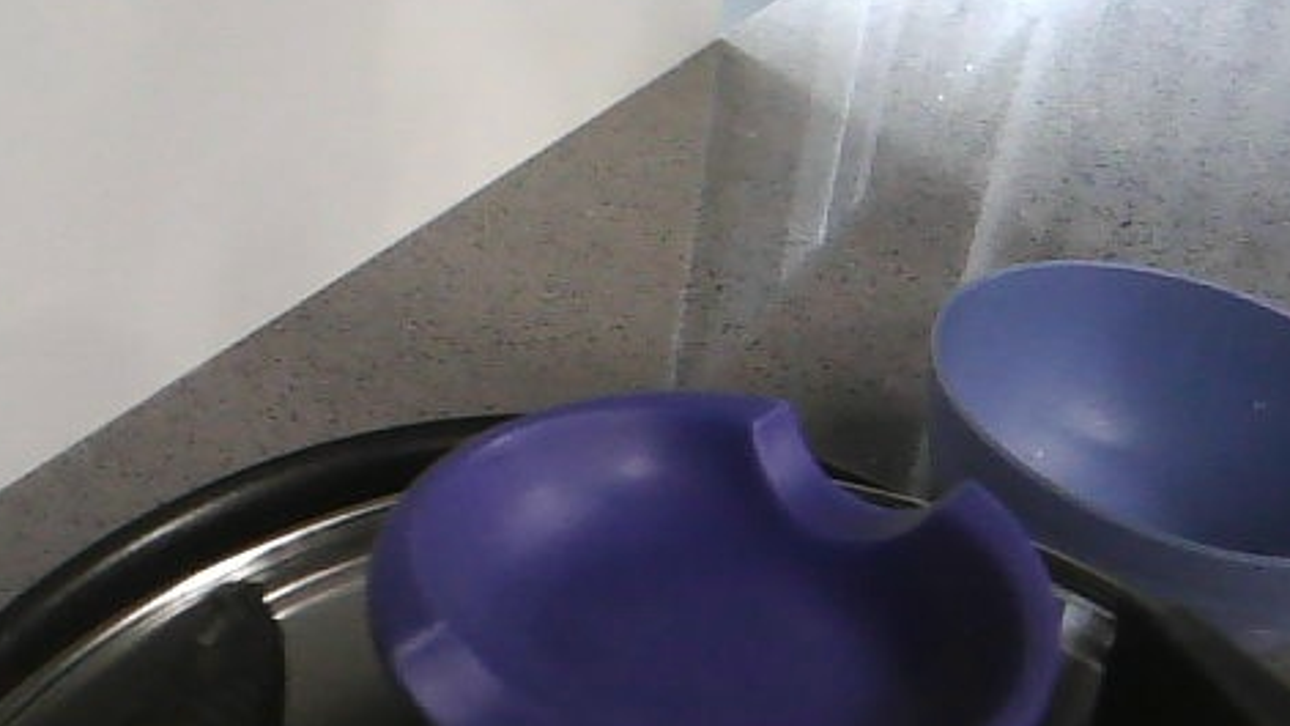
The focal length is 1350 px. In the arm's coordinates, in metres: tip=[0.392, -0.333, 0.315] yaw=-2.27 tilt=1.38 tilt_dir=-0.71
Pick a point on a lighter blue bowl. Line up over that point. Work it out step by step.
Lighter blue bowl: at (1179, 436)
Going straight down, the gripper lands at: (693, 723)
Offset right in the picture ≈ 0.175 m
Offset up in the picture ≈ 0.278 m
Picture right, in the arm's axes = (cos(yaw), sin(yaw)) = (cos(-2.27), sin(-2.27)) = (-0.644, -0.765)
Picture up, in the arm's axes = (-sin(yaw), cos(yaw)) = (0.765, -0.644)
Move = offset right * picture right + offset up * picture up = 0.175 * (-0.644, -0.765) + 0.278 * (0.765, -0.644) = (0.100, -0.313) m
Goal = tip + move = (0.392, -0.333) + (0.100, -0.313) = (0.492, -0.646) m
Distance to move = sqrt(0.100^2 + (-0.313)^2) = 0.329 m
Already lined up (within 0.02 m)? 0.329 >= 0.02, so no
